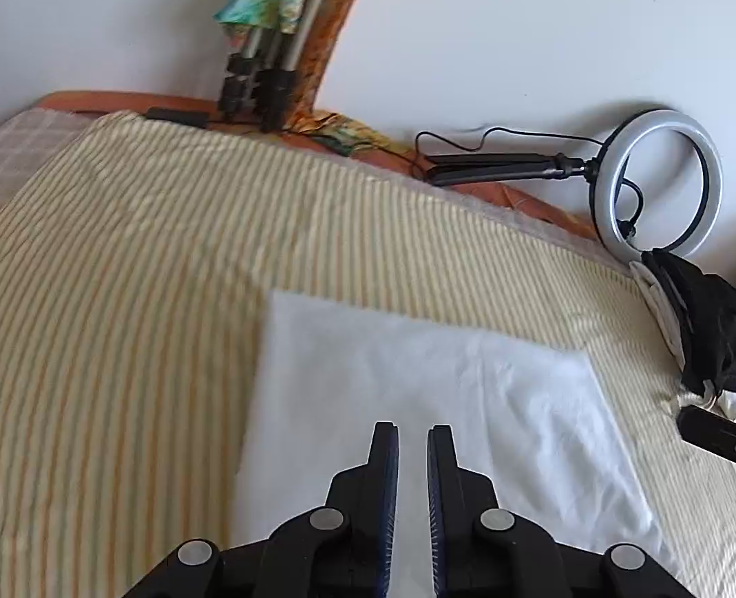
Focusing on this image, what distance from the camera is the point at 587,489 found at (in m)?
0.214

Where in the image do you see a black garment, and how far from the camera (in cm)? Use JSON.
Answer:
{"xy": [721, 336], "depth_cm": 35.5}

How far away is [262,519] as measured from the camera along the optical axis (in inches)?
6.40

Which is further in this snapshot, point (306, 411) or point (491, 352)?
point (491, 352)

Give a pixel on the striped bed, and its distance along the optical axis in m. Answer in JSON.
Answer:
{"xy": [67, 343], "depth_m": 0.189}

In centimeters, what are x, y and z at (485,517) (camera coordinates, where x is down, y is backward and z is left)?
(4.2, -7.1, -2.2)

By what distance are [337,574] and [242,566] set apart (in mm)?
19

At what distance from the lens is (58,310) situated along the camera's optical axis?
0.199m

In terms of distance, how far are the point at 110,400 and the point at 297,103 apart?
32.8 centimetres

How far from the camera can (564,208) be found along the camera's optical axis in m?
0.547

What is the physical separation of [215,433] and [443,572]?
6.09 inches

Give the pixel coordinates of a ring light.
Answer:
[659, 184]

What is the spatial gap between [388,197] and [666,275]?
0.360 metres

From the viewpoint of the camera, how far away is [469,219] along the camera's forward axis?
1.328ft

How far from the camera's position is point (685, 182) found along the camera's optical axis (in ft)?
1.638

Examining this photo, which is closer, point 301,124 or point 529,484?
point 529,484

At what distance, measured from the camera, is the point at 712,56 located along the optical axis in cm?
35.3

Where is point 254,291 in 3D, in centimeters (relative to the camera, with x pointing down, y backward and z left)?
(-0.5, -25.5, 7.0)

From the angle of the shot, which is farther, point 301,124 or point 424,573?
point 301,124

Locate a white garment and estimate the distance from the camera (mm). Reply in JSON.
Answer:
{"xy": [432, 404], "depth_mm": 229}

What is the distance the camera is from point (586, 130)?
46.1cm
